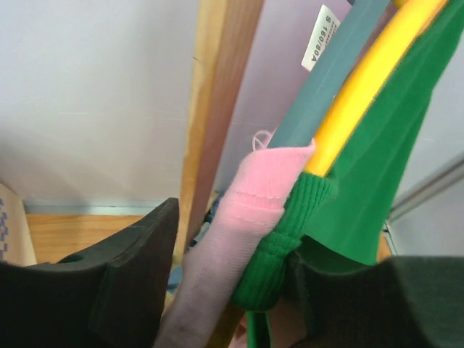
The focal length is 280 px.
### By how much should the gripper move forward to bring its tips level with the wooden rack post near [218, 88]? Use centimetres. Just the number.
7.3

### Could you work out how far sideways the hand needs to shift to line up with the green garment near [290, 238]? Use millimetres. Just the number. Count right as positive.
25

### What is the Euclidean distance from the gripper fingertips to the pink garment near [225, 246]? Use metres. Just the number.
0.066

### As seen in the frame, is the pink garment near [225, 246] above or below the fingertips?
below

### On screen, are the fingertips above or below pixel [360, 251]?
above

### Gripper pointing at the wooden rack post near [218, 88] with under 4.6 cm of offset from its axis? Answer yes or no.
yes

